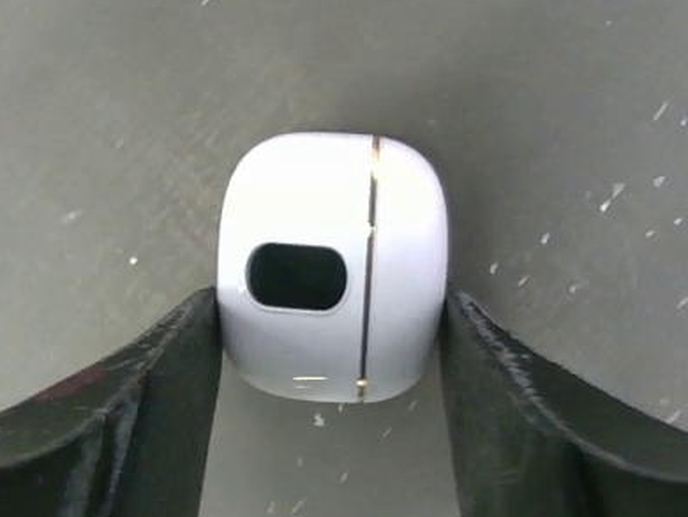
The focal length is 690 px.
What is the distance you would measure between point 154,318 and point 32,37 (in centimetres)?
6.7

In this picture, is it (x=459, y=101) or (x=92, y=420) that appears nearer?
(x=92, y=420)

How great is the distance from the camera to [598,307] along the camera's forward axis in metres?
0.151

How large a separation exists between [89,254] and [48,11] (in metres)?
0.054

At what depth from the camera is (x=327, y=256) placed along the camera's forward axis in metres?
0.129

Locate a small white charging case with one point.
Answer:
(334,249)

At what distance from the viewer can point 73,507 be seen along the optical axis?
2.76 inches

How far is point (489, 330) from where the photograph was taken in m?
0.118

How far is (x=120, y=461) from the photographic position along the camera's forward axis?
85mm

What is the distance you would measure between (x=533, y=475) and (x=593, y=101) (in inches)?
3.50

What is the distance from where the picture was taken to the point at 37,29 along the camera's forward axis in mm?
148

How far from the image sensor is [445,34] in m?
0.143

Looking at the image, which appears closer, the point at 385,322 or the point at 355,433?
the point at 385,322

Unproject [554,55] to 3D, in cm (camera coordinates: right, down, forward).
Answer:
(4.4, -4.3, 14.3)

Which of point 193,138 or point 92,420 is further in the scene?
point 193,138

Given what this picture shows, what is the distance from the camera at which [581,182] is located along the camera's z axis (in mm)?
147

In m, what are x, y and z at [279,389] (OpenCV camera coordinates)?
(-0.013, 0.026, 0.138)
